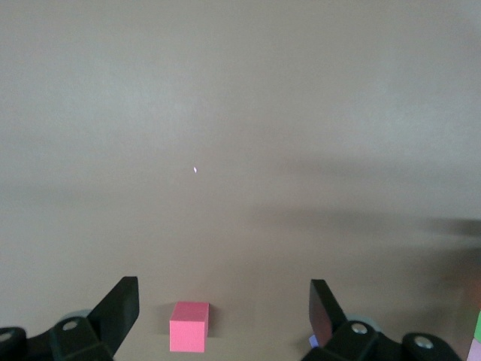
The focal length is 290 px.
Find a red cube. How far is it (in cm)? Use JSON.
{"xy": [189, 325], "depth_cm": 49.6}
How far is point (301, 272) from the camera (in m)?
0.543
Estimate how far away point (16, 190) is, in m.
0.509
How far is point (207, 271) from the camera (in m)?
0.541
